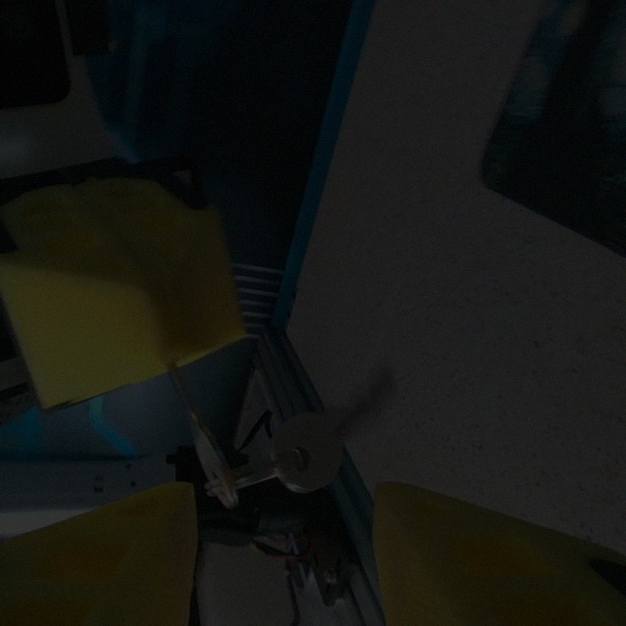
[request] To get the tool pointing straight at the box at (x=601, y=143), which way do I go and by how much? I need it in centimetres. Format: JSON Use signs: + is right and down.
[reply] {"right_cm": 10.7, "down_cm": -5.0}
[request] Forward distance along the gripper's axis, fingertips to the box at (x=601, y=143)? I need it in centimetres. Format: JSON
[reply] {"result_cm": 11.0}
